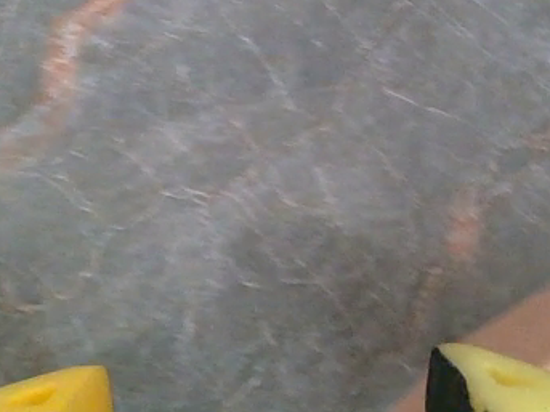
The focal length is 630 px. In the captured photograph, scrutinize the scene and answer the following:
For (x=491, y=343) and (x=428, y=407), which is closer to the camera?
(x=428, y=407)

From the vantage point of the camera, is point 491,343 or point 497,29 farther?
point 497,29

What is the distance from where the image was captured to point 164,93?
14.4 centimetres

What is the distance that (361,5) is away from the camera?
6.79 inches

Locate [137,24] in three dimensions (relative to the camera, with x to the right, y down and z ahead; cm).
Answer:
(-3.2, -4.2, 14.3)

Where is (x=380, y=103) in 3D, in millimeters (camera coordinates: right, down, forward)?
(29, -28, 171)

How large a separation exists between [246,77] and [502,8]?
95 millimetres

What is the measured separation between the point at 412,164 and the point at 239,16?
61 mm

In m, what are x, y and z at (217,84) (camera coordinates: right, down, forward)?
(-0.014, -0.030, 0.150)

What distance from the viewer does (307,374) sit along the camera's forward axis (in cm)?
15.1

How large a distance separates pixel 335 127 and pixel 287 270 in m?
0.039

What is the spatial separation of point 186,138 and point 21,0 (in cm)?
4.7

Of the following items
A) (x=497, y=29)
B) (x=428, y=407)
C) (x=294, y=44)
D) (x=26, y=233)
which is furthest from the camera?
(x=497, y=29)

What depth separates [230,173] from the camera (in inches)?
5.87

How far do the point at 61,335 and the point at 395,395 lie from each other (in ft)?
0.269

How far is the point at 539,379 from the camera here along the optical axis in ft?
0.268

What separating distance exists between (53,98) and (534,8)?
0.512ft

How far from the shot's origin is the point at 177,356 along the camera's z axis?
5.45 inches

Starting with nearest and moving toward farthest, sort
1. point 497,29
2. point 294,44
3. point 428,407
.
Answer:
point 428,407 → point 294,44 → point 497,29

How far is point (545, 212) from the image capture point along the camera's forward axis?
19.2 cm

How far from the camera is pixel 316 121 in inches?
6.35

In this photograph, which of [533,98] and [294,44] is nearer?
[294,44]

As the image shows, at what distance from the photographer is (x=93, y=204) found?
0.441ft
